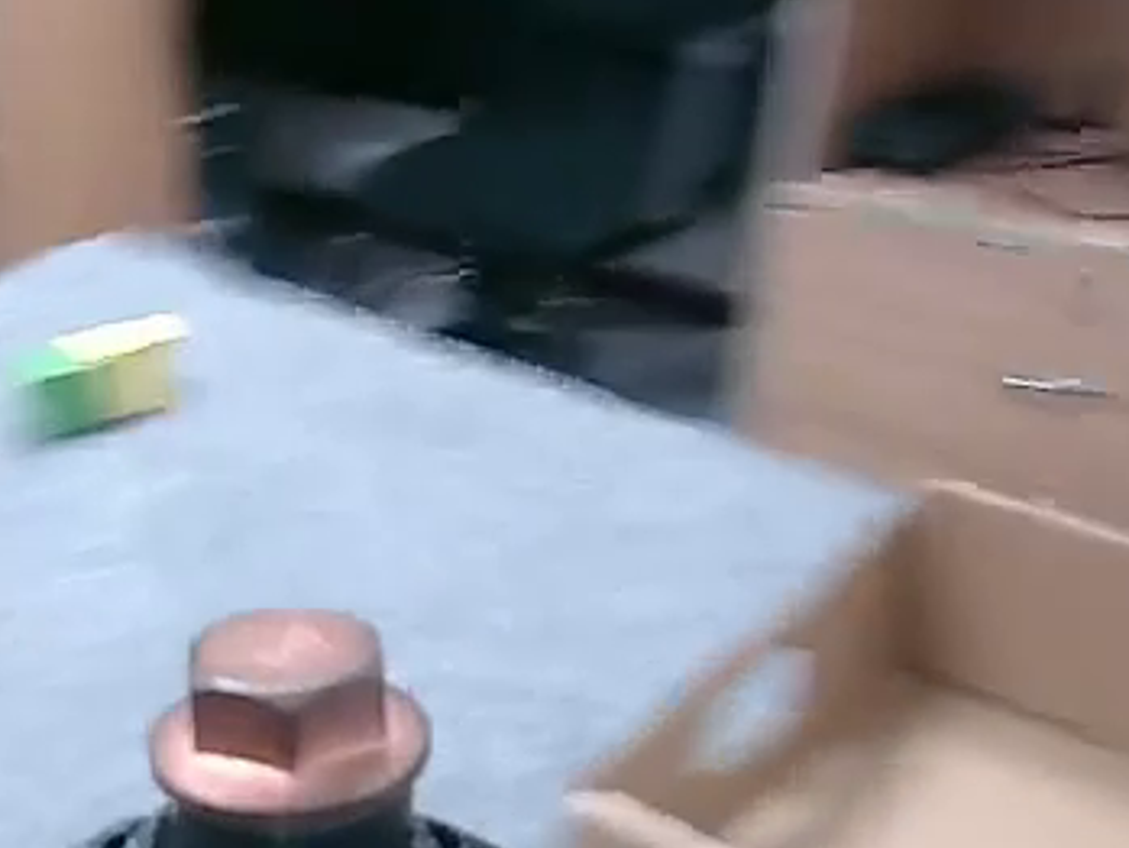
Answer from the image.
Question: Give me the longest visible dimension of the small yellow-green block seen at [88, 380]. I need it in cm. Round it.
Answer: Roughly 6 cm.

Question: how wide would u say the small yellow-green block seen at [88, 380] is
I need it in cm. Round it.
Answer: It measures about 4 cm.

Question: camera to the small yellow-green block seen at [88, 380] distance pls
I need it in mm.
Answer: Maybe 607 mm.

